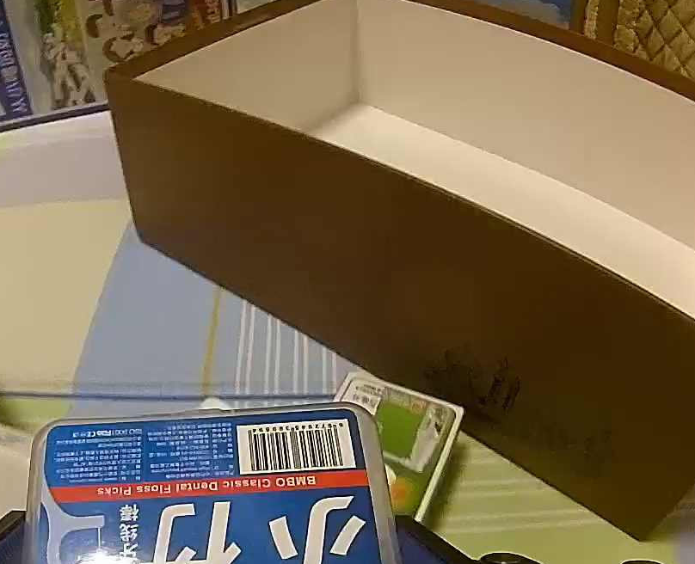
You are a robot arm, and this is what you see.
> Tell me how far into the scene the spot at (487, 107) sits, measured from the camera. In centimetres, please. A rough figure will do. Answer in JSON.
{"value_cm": 47}
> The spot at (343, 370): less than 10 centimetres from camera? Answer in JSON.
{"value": false}
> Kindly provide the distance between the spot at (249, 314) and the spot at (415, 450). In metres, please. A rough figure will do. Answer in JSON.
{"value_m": 0.13}
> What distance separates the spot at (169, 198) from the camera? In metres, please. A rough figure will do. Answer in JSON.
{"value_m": 0.34}
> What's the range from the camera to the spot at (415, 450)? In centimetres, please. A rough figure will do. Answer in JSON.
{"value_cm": 25}
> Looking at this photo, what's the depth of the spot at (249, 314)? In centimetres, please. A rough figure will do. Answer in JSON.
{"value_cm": 35}
